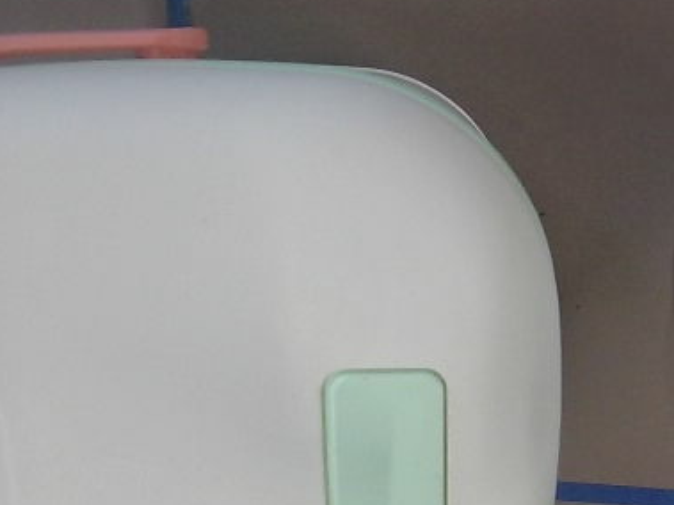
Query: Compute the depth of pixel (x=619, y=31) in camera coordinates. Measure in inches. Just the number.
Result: 12.4
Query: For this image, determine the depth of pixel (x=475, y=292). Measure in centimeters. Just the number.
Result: 16.6
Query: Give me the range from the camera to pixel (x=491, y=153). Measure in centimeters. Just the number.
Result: 17.7
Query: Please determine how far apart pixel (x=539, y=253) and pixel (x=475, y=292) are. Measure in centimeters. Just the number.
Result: 1.9
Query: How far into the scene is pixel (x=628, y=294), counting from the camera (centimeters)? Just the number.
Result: 34.1
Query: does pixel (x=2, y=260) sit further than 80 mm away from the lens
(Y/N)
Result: Y
